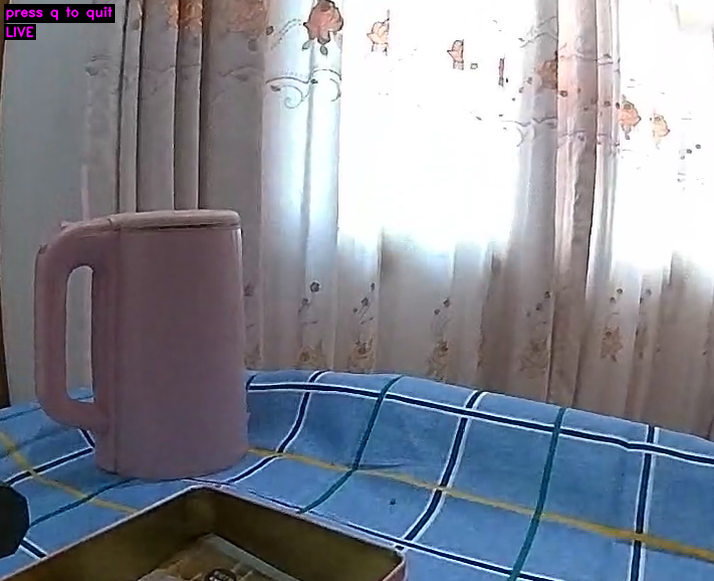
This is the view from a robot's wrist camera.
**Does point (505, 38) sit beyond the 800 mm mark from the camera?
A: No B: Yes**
B: Yes

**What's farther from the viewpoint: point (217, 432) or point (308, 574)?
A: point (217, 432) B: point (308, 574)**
A: point (217, 432)

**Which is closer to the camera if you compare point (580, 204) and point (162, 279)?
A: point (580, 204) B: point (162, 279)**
B: point (162, 279)

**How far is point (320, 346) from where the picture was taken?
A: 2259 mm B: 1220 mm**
B: 1220 mm

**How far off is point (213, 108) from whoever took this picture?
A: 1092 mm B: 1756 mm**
A: 1092 mm

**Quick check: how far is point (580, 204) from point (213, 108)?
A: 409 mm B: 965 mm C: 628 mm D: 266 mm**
B: 965 mm

